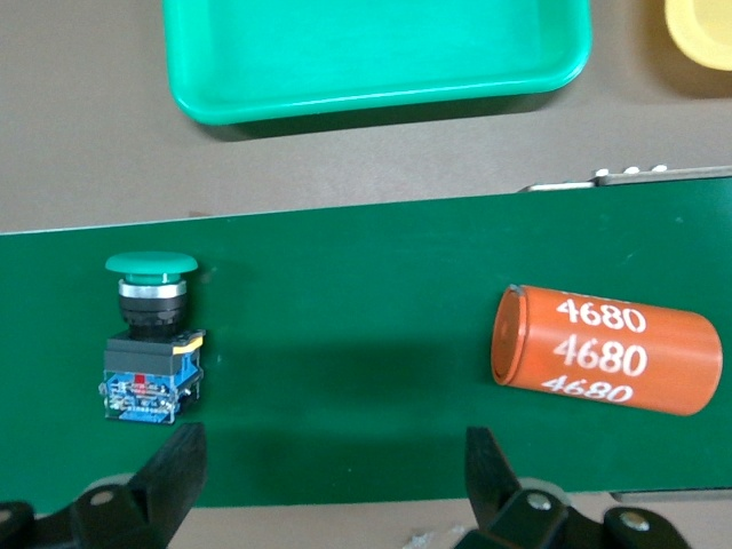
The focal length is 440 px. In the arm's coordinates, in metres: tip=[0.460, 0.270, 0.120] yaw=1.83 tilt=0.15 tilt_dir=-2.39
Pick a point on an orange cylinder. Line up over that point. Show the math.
Orange cylinder: at (607, 349)
Going straight down, the gripper lands at: (354, 397)
Gap right in the picture ≈ 0.108 m
Gap up in the picture ≈ 0.028 m
Picture right, in the arm's axes = (cos(yaw), sin(yaw)) = (cos(1.83), sin(1.83)) = (-0.256, 0.967)
Picture up, in the arm's axes = (-sin(yaw), cos(yaw)) = (-0.967, -0.256)
Move = gap right × picture right + gap up × picture up = 0.108 × (-0.256, 0.967) + 0.028 × (-0.967, -0.256) = (-0.055, 0.097) m
New position = tip + move = (0.460, 0.270) + (-0.055, 0.097) = (0.405, 0.367) m
Length of the move = √((-0.055)² + 0.097²) = 0.112 m
Lined up before the move (within 0.02 m)? 0.112 ≥ 0.02, so no
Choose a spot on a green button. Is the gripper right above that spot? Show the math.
Green button: at (153, 336)
Going straight down, the gripper lands at: (354, 397)
Gap right in the picture ≈ -0.092 m
Gap up in the picture ≈ 0.033 m
Picture right, in the arm's axes = (cos(yaw), sin(yaw)) = (cos(1.83), sin(1.83)) = (-0.256, 0.967)
Picture up, in the arm's axes = (-sin(yaw), cos(yaw)) = (-0.967, -0.256)
Move = gap right × picture right + gap up × picture up = -0.092 × (-0.256, 0.967) + 0.033 × (-0.967, -0.256) = (-0.008, -0.097) m
New position = tip + move = (0.460, 0.270) + (-0.008, -0.097) = (0.452, 0.173) m
Length of the move = √((-0.008)² + (-0.097)²) = 0.097 m
Lined up (within 0.02 m)? 0.097 ≥ 0.02, so no
